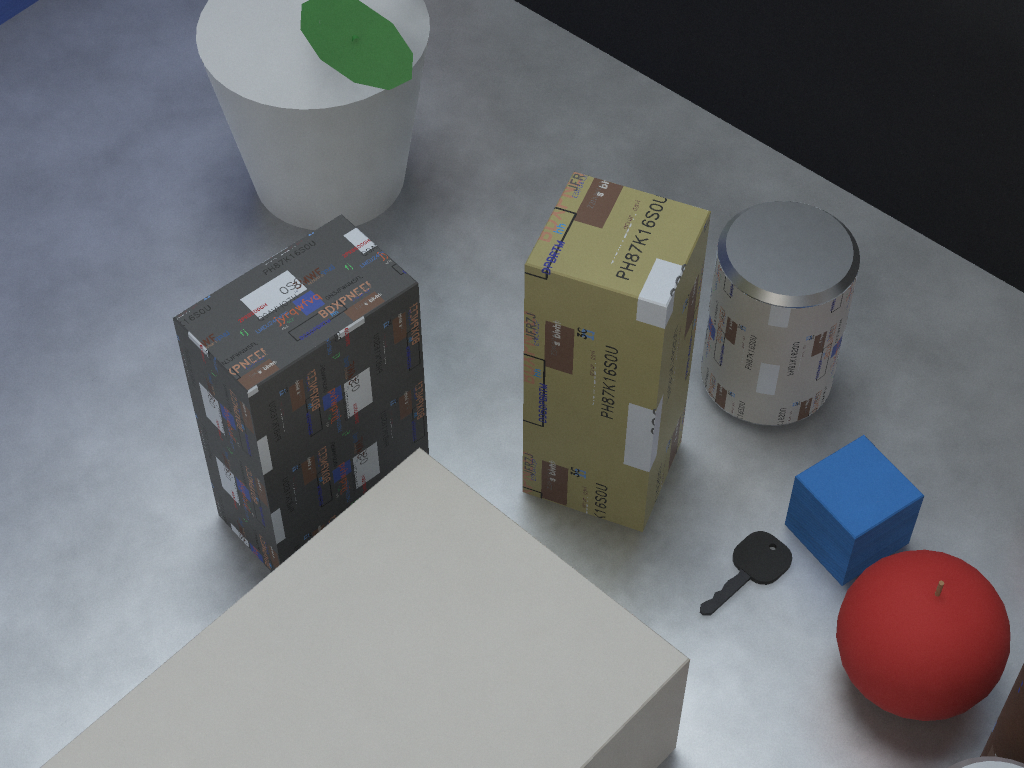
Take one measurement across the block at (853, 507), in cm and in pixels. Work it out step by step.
Physical size: about 6.3 cm
Edge pixels: (809, 549), (896, 468)
Size in pixels = sqrt((896 - 809)^2 + (549 - 468)^2) = 119 px
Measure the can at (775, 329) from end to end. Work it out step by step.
Physical size: about 12.6 cm
Edge pixels: (760, 424), (797, 202)
Size in pixels = sqrt((797 - 760)^2 + (424 - 202)^2) = 225 px
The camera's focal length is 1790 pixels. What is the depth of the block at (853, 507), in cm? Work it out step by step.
Depth = focal length * physical size / size in pixels = 1790 * 6.3 / 119 = 94.8 cm
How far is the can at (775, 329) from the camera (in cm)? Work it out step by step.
Depth = focal length * physical size / size in pixels = 1790 * 12.6 / 225 = 100.2 cm
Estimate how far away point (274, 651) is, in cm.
80.7
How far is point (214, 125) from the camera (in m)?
1.14
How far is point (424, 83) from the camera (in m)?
1.16
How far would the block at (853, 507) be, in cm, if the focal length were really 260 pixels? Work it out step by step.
Depth = focal length * physical size / size in pixels = 260 * 6.3 / 119 = 13.8 cm
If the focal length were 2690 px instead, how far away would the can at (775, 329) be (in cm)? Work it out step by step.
Depth = focal length * physical size / size in pixels = 2690 * 12.6 / 225 = 150.6 cm
